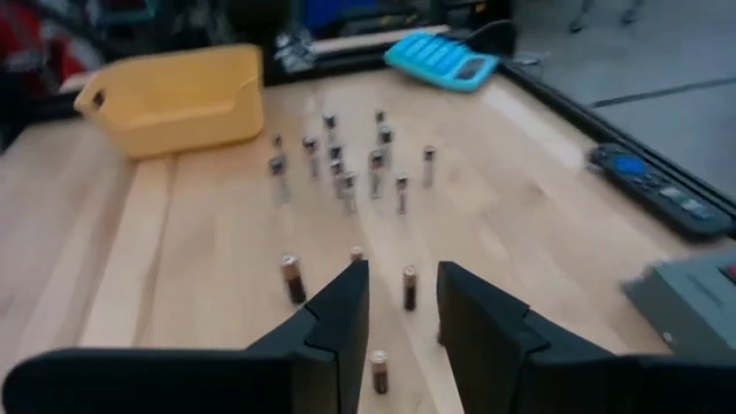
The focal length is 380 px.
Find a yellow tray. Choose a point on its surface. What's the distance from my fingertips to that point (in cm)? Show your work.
Where the fingertips would meet: pixel (406, 273), depth ≈ 10.9 cm
Yellow tray: pixel (173, 102), depth ≈ 51.7 cm
Ahead = object depth - fingertip depth = 51.7 - 10.9 = 40.8 cm
Right of the fingertips ≈ -28.5 cm
Down from the fingertips ≈ -16.7 cm
Straight-line distance = √(ahead² + right² + down²) = √(40.8² + (-28.5)² + (-16.7)²) = 52.5 cm
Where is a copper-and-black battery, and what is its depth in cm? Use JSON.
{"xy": [409, 271], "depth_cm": 25.7}
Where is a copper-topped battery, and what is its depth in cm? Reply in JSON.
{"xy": [290, 262], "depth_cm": 26.1}
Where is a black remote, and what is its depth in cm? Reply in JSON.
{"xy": [696, 219], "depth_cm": 31.1}
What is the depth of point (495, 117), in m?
0.494
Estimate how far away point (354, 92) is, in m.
0.578
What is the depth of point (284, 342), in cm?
6.0
